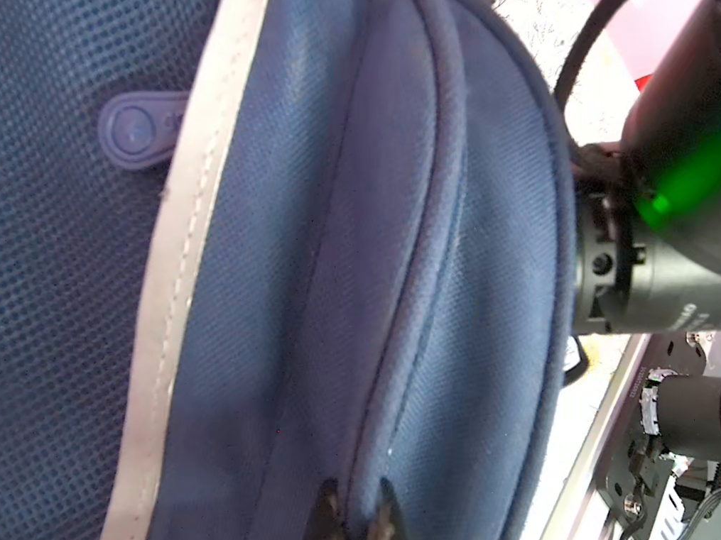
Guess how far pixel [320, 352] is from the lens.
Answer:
Close to 98 mm.
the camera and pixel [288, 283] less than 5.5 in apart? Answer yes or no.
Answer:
Yes.
